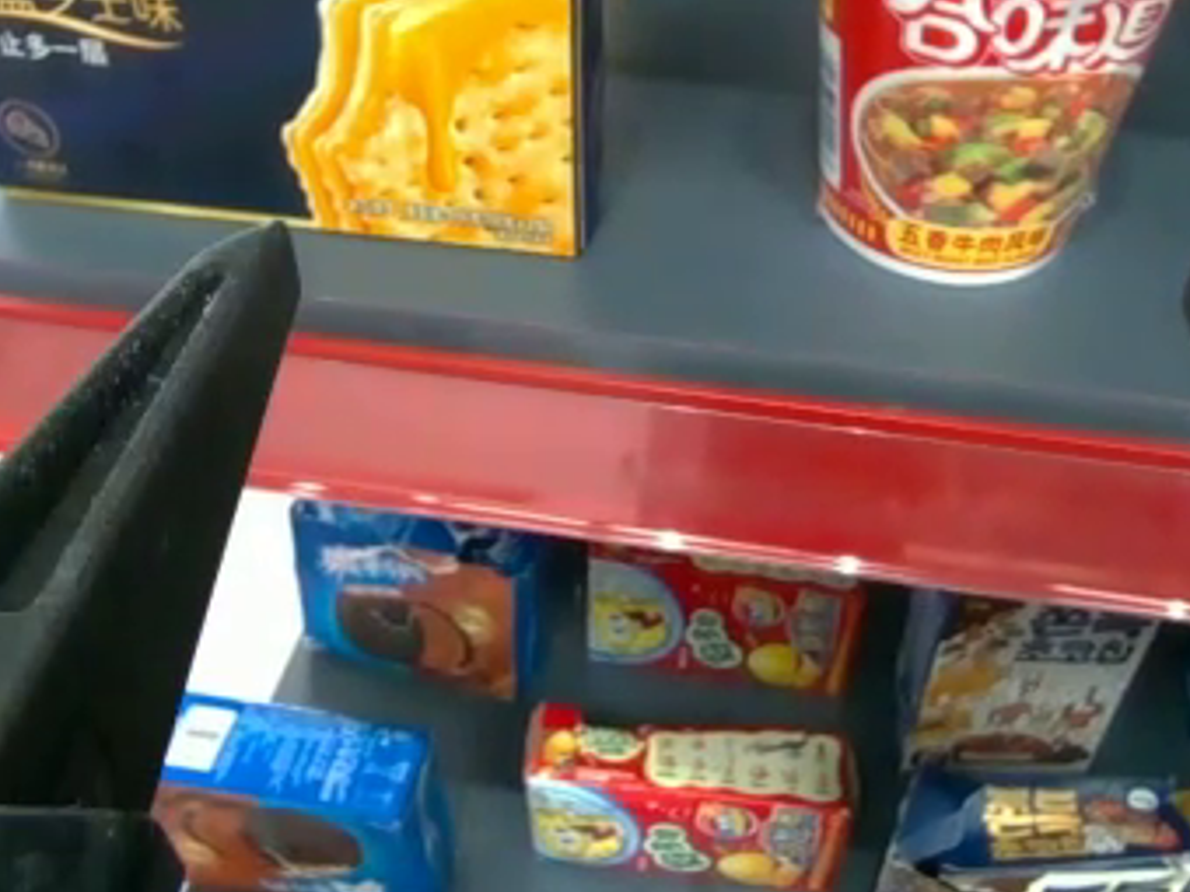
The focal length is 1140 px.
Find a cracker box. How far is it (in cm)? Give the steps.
Location: (656, 795)
Edges: (527, 780), (847, 816)
Apparent size = √((847 - 527)² + (816 - 780)²) = 322 px
Real size ≈ 17.3 cm
Depth = focal length × real size / apparent size = 1140 × 17.3 / 322 = 61.2 cm
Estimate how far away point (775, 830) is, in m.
0.618
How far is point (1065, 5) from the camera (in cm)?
27.2
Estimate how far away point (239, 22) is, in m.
0.323
